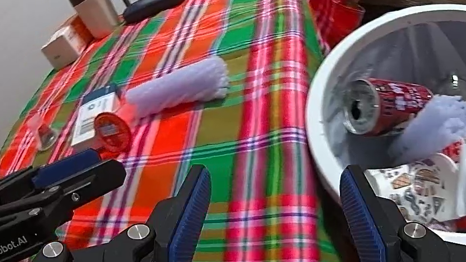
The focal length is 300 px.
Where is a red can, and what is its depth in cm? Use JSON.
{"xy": [376, 107], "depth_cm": 23.4}
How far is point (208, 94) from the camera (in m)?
0.283
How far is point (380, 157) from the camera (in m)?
0.266
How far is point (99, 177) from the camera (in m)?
0.155
